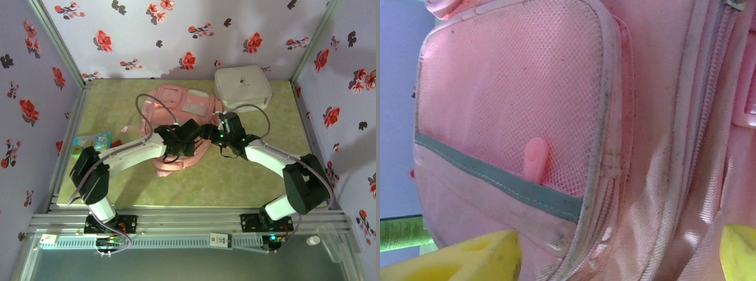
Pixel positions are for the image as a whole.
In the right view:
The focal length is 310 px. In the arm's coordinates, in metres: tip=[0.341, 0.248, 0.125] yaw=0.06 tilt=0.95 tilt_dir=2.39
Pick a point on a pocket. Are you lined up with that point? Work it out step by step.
Pocket: pixel (511, 114)
Spot straight below the gripper: (682, 227)
Gap right in the picture ≈ -0.070 m
Gap up in the picture ≈ 0.052 m
Picture right, in the arm's axes = (cos(yaw), sin(yaw)) = (cos(0.06), sin(0.06)) = (0.998, 0.060)
Picture up, in the arm's axes = (-sin(yaw), cos(yaw)) = (-0.060, 0.998)
Move = gap right * picture right + gap up * picture up = -0.070 * (0.998, 0.060) + 0.052 * (-0.060, 0.998) = (-0.073, 0.048) m
New position = tip + move = (0.341, 0.248) + (-0.073, 0.048) = (0.268, 0.296) m
Distance to move = sqrt((-0.073)^2 + 0.048^2) = 0.087 m
Lined up (within 0.02 m)? 0.087 >= 0.02, so no
